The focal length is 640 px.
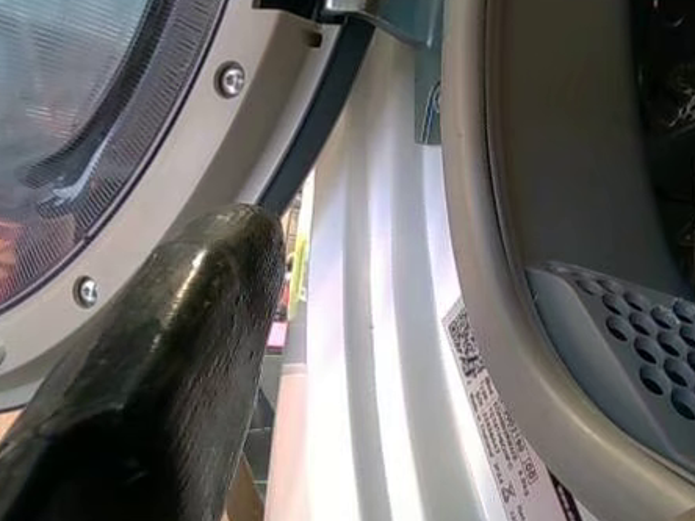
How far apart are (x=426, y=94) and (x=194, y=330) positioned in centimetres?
17.2

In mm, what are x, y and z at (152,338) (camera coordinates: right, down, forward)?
(-20, 8, 68)

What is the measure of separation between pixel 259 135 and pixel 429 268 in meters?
0.078

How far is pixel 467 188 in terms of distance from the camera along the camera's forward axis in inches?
8.12

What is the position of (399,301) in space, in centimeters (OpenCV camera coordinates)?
(1.9, 1.5, 23.2)

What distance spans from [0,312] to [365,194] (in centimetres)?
14.5

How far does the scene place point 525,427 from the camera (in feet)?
0.575

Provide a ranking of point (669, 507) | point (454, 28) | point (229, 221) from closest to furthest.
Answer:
point (229, 221) → point (669, 507) → point (454, 28)

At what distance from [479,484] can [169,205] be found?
13.9 centimetres

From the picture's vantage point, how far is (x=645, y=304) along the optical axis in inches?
7.61

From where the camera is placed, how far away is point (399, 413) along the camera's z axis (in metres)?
0.221

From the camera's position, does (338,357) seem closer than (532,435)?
No

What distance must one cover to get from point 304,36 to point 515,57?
2.98 inches

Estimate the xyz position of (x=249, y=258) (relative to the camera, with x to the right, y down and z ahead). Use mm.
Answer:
(-12, 0, 80)

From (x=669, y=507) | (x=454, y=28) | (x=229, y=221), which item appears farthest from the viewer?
(x=454, y=28)

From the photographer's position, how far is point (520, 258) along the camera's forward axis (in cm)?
20.5

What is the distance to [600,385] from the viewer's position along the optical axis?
17.8cm

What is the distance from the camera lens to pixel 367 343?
0.236 meters

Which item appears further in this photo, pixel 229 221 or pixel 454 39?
pixel 454 39

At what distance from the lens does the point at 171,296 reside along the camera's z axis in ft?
0.224

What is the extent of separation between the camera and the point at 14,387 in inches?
9.93

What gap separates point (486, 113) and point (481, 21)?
0.031 m
